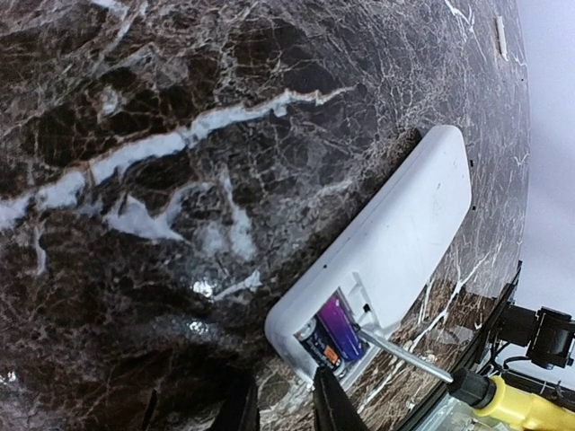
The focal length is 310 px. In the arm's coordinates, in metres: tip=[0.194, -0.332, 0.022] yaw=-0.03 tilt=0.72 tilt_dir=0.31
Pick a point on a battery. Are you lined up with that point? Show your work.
Battery: at (312, 337)
Where the gripper would land if it went straight down: (266, 363)
Error right in the image ≈ 0.011 m
Error up in the image ≈ 0.013 m
Image right, in the arm's axes = (cos(yaw), sin(yaw)) = (cos(-0.03), sin(-0.03)) = (1.000, -0.030)
Image up, in the arm's axes = (-sin(yaw), cos(yaw)) = (0.030, 1.000)
Move = error right × image right + error up × image up = 0.011 × (1.000, -0.030) + 0.013 × (0.030, 1.000) = (0.011, 0.013) m
Target = tip + move = (0.194, -0.332) + (0.011, 0.013) = (0.205, -0.319) m
Length of the move = √(0.011² + 0.013²) = 0.017 m
Lined up (within 0.02 m)? 0.017 < 0.02, so yes
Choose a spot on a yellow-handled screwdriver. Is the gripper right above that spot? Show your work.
Yellow-handled screwdriver: at (496, 400)
Where the gripper would land if it went straight down: (266, 363)
Error right in the image ≈ 0.061 m
Error up in the image ≈ -0.020 m
Image right, in the arm's axes = (cos(yaw), sin(yaw)) = (cos(-0.03), sin(-0.03)) = (1.000, -0.030)
Image up, in the arm's axes = (-sin(yaw), cos(yaw)) = (0.030, 1.000)
Move = error right × image right + error up × image up = 0.061 × (1.000, -0.030) + (-0.020) × (0.030, 1.000) = (0.060, -0.022) m
Target = tip + move = (0.194, -0.332) + (0.060, -0.022) = (0.254, -0.354) m
Length of the move = √(0.060² + (-0.022)²) = 0.064 m
Lined up (within 0.02 m)? 0.064 ≥ 0.02, so no
